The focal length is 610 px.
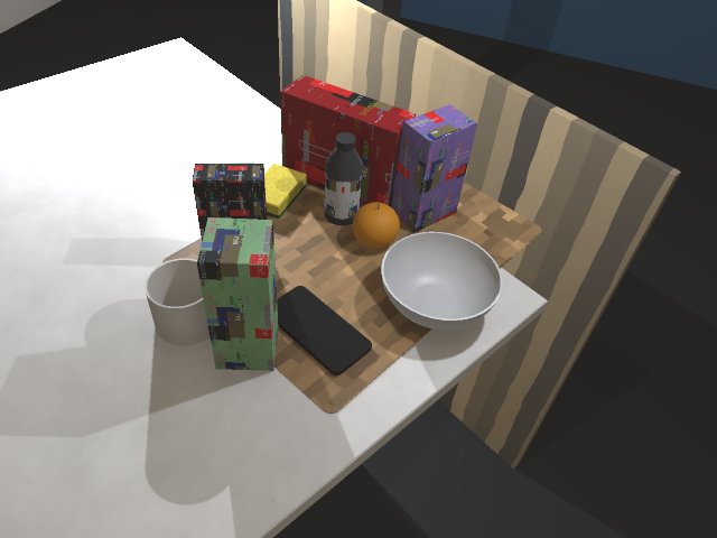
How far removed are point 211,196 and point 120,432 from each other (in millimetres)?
320

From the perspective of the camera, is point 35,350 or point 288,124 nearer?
point 35,350

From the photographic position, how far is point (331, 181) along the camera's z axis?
0.952 m

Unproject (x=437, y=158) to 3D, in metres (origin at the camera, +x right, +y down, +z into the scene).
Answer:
(0.118, -0.165, 0.915)

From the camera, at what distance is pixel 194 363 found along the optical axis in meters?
0.806

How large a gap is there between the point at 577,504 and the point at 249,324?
1336 mm

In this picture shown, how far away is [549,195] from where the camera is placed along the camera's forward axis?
3.934 feet

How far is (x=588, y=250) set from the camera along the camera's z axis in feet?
3.902

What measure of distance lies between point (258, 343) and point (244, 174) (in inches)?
9.05

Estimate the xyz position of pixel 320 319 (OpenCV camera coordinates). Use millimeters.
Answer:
(-53, 72, 859)

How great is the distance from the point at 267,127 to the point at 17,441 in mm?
712

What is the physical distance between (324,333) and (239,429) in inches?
6.92

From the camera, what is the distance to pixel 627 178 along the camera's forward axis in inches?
41.55

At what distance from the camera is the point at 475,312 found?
0.873 metres

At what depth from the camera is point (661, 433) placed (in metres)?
1.858

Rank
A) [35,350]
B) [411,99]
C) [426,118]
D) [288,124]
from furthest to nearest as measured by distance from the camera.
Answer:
[411,99]
[288,124]
[426,118]
[35,350]

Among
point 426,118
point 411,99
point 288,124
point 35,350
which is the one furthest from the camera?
point 411,99

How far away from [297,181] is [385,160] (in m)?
0.169

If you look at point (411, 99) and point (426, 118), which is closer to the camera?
point (426, 118)

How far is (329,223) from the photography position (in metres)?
1.012

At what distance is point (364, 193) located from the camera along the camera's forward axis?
1.026 metres

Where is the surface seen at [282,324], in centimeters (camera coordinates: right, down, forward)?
(-10.5, 7.7, 84.9)

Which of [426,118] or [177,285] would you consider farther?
[426,118]
